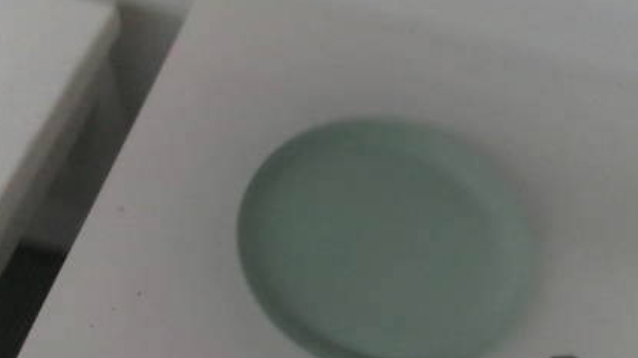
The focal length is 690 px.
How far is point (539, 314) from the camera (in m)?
0.437
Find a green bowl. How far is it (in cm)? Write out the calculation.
Position in the image: (387, 253)
Endpoints: (239, 223), (532, 272)
Apparent size = sqrt((532 - 239)**2 + (272 - 223)**2) = 297 px
Actual size ~ 18.8 cm
Depth = focal length * actual size / apparent size = 690 * 18.8 / 297 = 43.7 cm
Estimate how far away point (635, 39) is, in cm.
50.7
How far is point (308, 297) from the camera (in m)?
0.427
